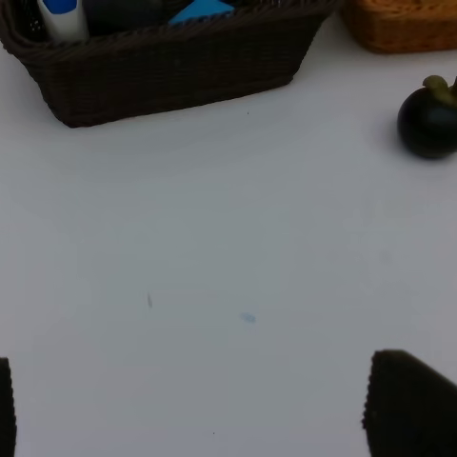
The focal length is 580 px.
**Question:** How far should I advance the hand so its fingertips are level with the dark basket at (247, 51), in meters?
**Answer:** 0.412 m.

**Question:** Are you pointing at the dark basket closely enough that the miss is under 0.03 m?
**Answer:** No.

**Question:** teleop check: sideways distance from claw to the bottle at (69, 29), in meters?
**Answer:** Left 0.089 m.

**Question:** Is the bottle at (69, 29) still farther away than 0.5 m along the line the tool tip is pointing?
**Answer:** No.

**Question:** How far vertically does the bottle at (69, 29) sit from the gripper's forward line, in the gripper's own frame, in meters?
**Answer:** Up 0.041 m.

